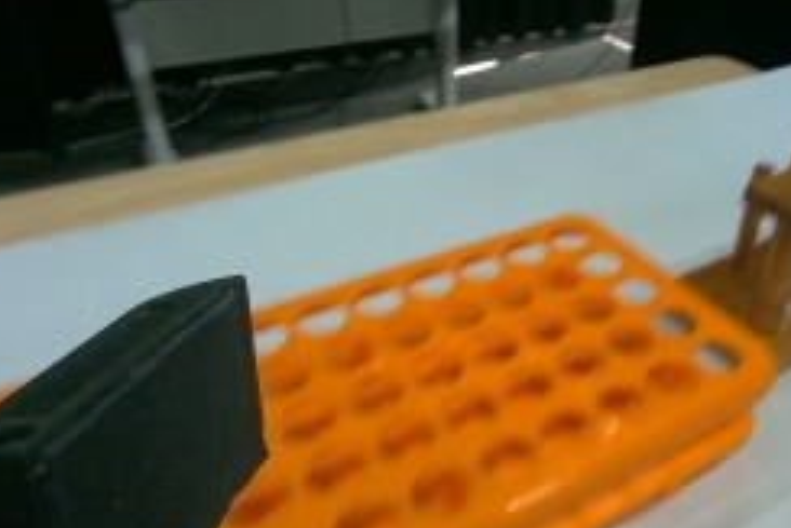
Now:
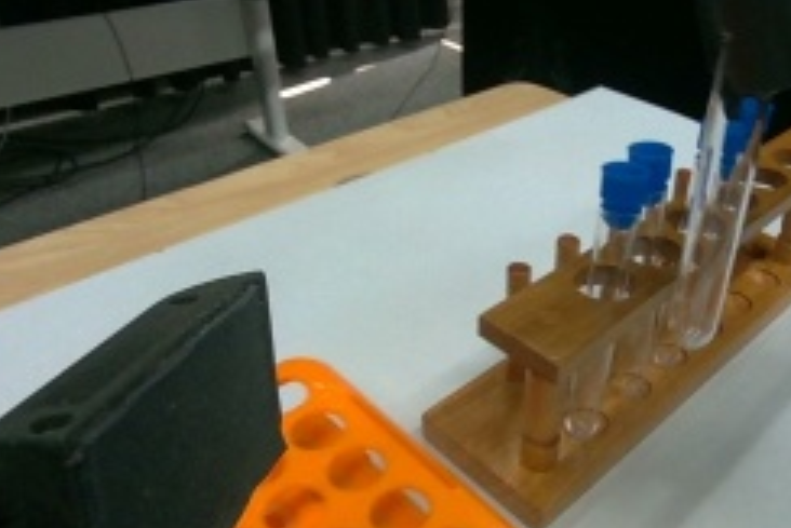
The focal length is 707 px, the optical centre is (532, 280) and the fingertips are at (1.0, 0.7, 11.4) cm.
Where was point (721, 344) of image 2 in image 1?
out of view
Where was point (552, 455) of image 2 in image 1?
[778, 322]
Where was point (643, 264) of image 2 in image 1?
out of view
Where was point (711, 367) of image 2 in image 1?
out of view
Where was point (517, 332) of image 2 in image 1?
[782, 194]
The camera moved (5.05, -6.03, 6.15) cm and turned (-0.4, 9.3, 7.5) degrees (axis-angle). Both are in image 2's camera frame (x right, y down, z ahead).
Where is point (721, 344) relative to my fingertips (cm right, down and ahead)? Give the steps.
In image 1: out of view, so can't triangulate
Depth by eye ≈ 33.5 cm
Right of the camera = (x - centre x) × depth / focal length = (721 - 532) × 33.5 / 707 = 9.0 cm
Down from the camera = (y - centre y) × depth / focal length = (344 - 280) × 33.5 / 707 = 3.0 cm
From the fingertips = (right, down, depth) - fingertips = (9.0, 3.0, 33.5) - (1.0, 0.7, 11.4) = (8.0, 2.3, 22.1) cm
Would the fingertips close on that exact spot? no
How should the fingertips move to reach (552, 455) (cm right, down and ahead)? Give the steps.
In image 1: (778, 322)
Lens distortion: small
Without the rotation = (778, 322) rotated by (0.4, -9.3, -7.5) degrees = (658, 292)
Disparity in y = 292 - 455 = -163 px
Pixels from centre = 292 - 280 = 12 px
Depth = (focal length × move down - pixels from centre × move ahead) / disparity = (707 × (-6.03) - 12 × 6.15) / (-163) = (-4263.21 - 73.8) / (-163) = -4337.01 / (-163) = 26.6 cm
Right of the camera = (x - centre x) × depth / focal length = (552 - 532) × 26.6 / 707 = 0.8 cm
Down from the camera = (y - centre y) × depth / focal length = (455 - 280) × 26.6 / 707 = 6.6 cm
From the fingertips = (right, down, depth) - fingertips = (0.8, 6.6, 26.6) - (1.0, 0.7, 11.4) = (-0.2, 5.9, 15.2) cm
Would the fingertips close on that exact spot? no
